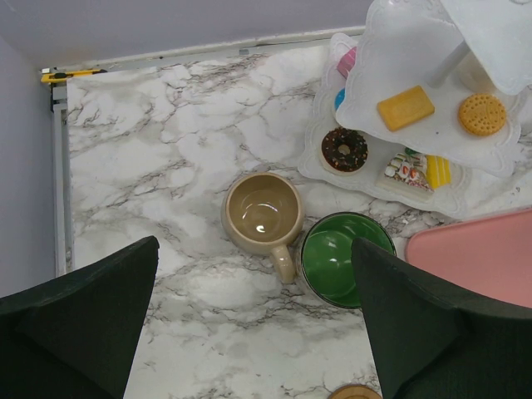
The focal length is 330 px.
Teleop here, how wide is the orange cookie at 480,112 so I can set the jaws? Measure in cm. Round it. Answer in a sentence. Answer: I'd estimate 5 cm.
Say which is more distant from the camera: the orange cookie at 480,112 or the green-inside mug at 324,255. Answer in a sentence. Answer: That's the green-inside mug.
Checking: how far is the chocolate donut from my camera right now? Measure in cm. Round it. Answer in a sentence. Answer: I'd estimate 46 cm.
